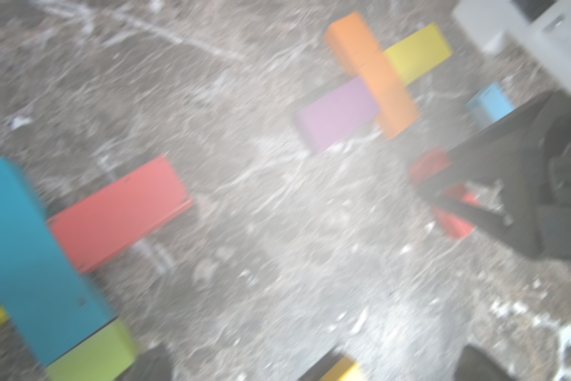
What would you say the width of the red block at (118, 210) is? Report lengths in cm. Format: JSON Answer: {"value_cm": 3.0}
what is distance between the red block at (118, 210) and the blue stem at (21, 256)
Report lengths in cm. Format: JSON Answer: {"value_cm": 4.2}
